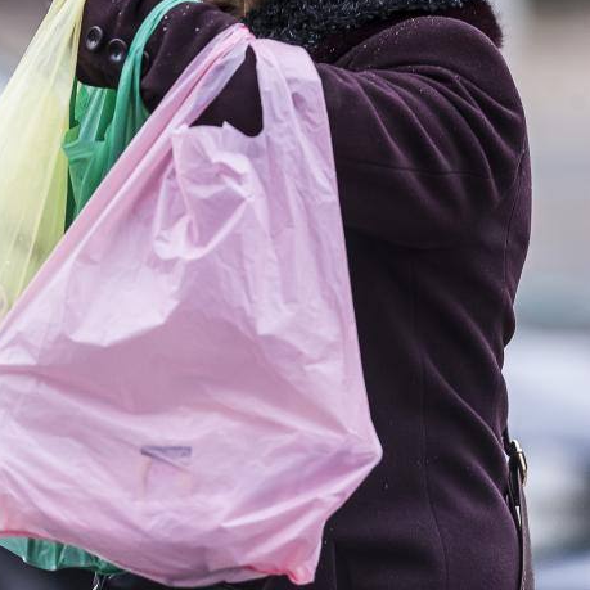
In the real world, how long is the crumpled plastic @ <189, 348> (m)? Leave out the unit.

0.50

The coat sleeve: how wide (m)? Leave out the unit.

0.20

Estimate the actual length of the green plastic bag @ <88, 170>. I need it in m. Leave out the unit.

0.60

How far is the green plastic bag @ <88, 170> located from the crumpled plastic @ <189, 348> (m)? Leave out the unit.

0.33

